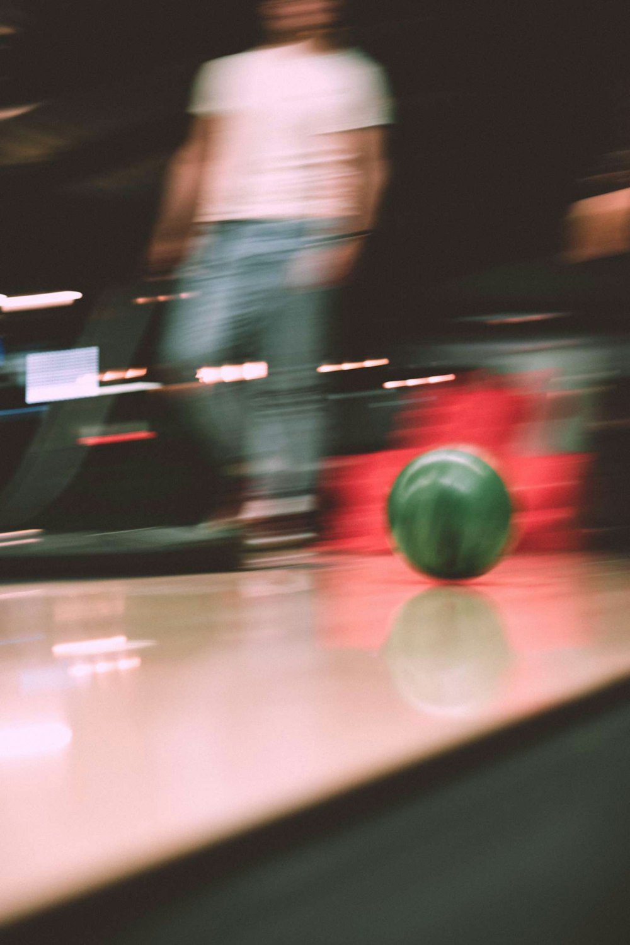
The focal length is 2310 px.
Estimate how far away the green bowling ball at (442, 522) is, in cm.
444.1
